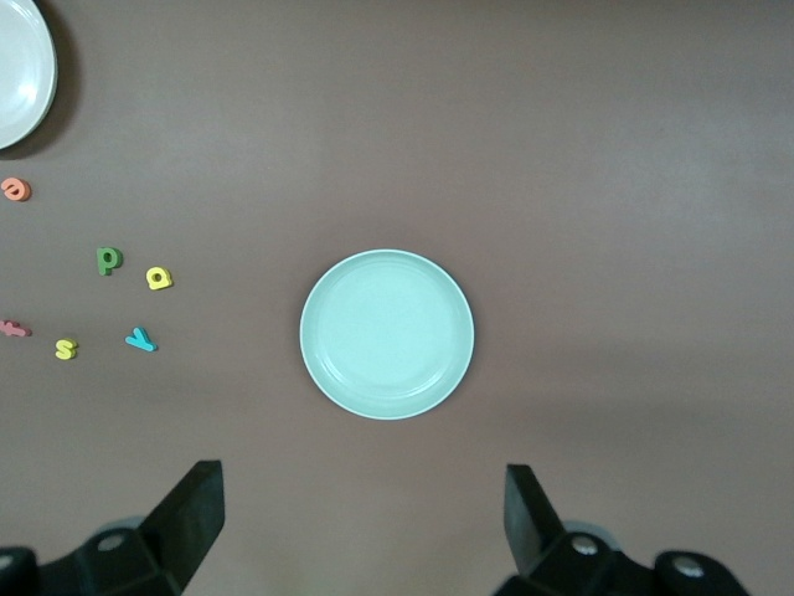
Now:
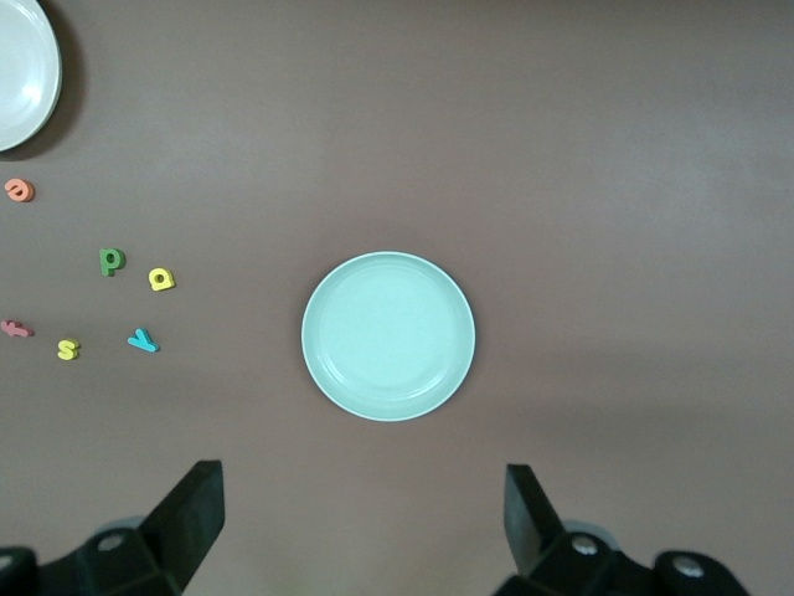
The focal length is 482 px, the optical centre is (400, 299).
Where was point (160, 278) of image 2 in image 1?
[158, 277]
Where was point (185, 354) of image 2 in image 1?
[183, 353]
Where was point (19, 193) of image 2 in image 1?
[15, 192]
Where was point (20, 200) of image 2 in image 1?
[16, 199]
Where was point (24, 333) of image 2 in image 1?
[21, 333]
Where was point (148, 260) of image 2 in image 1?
[145, 258]
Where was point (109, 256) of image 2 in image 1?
[106, 255]
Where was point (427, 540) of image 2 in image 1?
[427, 539]
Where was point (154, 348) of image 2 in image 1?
[152, 347]
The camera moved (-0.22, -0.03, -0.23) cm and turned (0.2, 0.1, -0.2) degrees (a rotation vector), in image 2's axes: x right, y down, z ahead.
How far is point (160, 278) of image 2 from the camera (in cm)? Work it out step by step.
Same point in image 1: (158, 277)
Lens distortion: small
With the camera's turn undone = (158, 277) rotated by (-0.2, -0.1, 0.2) degrees = (157, 278)
Shift in x = 157 - 160 = -3 px, too small to triangulate
Depth ≈ 57.2 cm
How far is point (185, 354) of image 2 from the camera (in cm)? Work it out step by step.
Same point in image 1: (183, 353)
Lens distortion: small
With the camera's turn undone = (183, 353) rotated by (-0.2, -0.1, 0.2) degrees = (182, 354)
Shift in x = 182 - 185 = -3 px, too small to triangulate
Depth ≈ 58.5 cm
